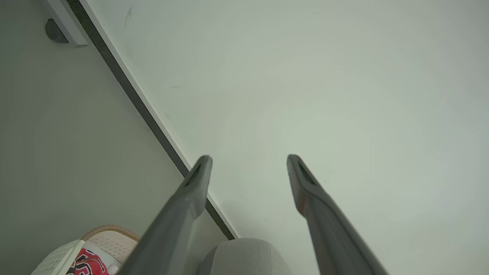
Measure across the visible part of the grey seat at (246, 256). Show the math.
True size ≈ 29.9 cm
Edges: (206, 256), (281, 256)
Apparent size = 281 − 206 = 75 px
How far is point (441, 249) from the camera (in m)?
0.977
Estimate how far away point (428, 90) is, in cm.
62.0
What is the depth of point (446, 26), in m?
0.528
